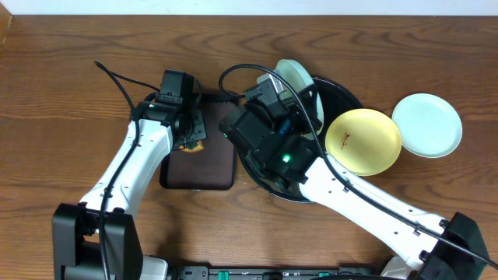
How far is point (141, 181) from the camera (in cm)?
50.0
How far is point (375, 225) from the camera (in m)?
0.446
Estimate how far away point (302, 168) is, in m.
0.501
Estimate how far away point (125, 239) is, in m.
0.423
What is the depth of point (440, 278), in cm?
38.9
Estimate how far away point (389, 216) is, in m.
0.438
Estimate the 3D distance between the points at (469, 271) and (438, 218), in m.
0.085
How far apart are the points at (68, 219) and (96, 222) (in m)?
0.039
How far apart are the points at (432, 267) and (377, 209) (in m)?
0.086
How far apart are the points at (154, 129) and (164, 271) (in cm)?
29.1
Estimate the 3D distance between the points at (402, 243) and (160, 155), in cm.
36.4
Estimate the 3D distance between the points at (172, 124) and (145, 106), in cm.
5.9
